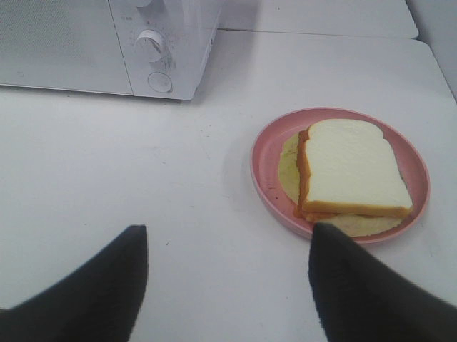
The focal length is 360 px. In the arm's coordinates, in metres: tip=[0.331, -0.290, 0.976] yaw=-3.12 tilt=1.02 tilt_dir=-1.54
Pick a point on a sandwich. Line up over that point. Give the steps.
Sandwich: at (353, 174)
Spot straight below the gripper: below the image
Gap right in the image ≈ 0.140 m
Gap up in the image ≈ 0.173 m
Image right, in the arm's axes = (cos(yaw), sin(yaw)) = (cos(-3.12), sin(-3.12)) = (-1.000, -0.022)
Image up, in the arm's axes = (-sin(yaw), cos(yaw)) = (0.022, -1.000)
Move = gap right × image right + gap up × image up = 0.140 × (-1.000, -0.022) + 0.173 × (0.022, -1.000) = (-0.136, -0.176) m
Goal = tip + move = (0.331, -0.290) + (-0.136, -0.176) = (0.195, -0.466) m
Length of the move = √((-0.136)² + (-0.176)²) = 0.222 m
Lined up to begin with (within 0.02 m)? 0.222 ≥ 0.02, so no
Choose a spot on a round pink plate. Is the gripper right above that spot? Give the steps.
Round pink plate: at (418, 167)
Spot straight below the gripper: below the image
Gap right in the image ≈ 0.233 m
Gap up in the image ≈ 0.205 m
Image right, in the arm's axes = (cos(yaw), sin(yaw)) = (cos(-3.12), sin(-3.12)) = (-1.000, -0.022)
Image up, in the arm's axes = (-sin(yaw), cos(yaw)) = (0.022, -1.000)
Move = gap right × image right + gap up × image up = 0.233 × (-1.000, -0.022) + 0.205 × (0.022, -1.000) = (-0.228, -0.210) m
Goal = tip + move = (0.331, -0.290) + (-0.228, -0.210) = (0.103, -0.500) m
Length of the move = √((-0.228)² + (-0.210)²) = 0.310 m
Lined up (within 0.02 m)? 0.310 ≥ 0.02, so no
